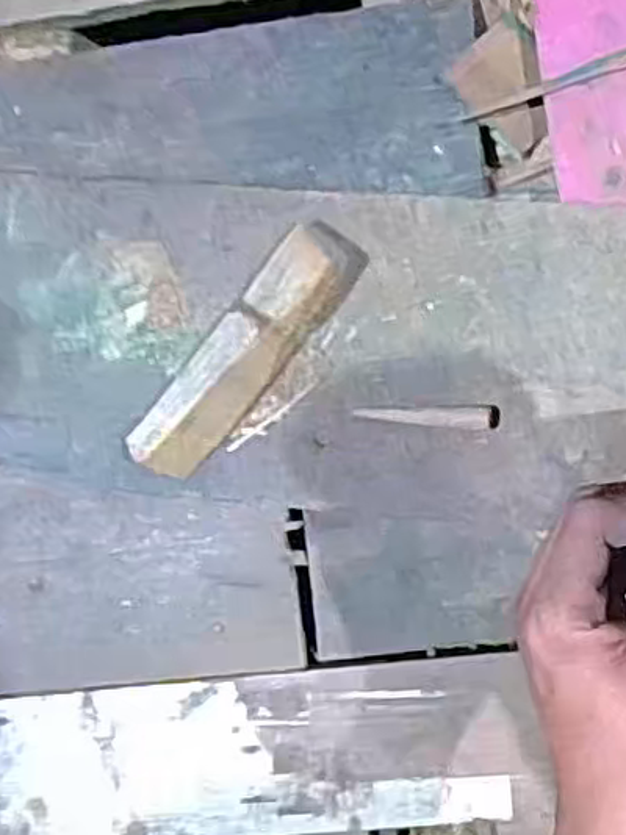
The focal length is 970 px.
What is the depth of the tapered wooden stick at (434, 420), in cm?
41.6
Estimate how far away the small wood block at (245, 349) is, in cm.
41.6
